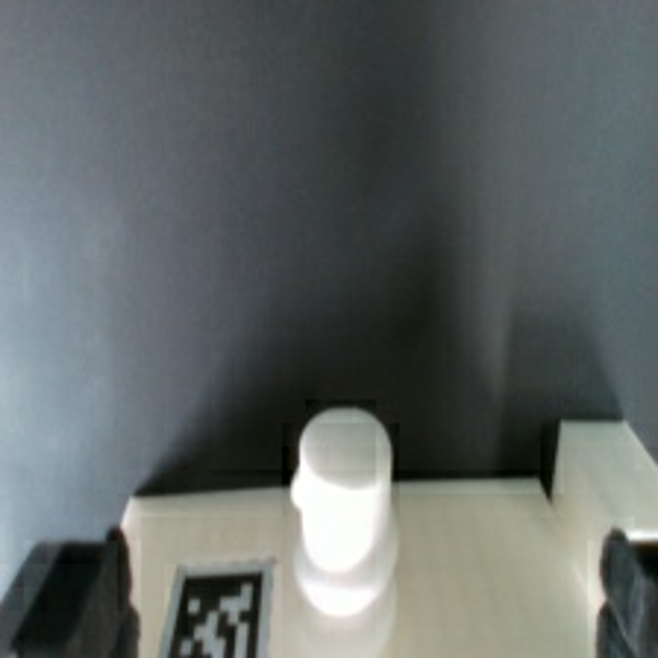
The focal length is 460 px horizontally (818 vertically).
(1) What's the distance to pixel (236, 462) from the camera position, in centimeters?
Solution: 13.4 centimeters, roughly.
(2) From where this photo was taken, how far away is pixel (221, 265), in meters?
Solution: Close to 0.121 meters.
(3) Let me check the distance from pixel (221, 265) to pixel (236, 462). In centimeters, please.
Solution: Best guess: 3.4 centimeters.
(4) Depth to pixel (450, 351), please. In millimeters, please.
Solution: That's 130 millimeters.
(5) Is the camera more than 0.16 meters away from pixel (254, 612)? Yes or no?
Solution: no
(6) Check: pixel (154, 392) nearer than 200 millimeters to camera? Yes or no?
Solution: yes
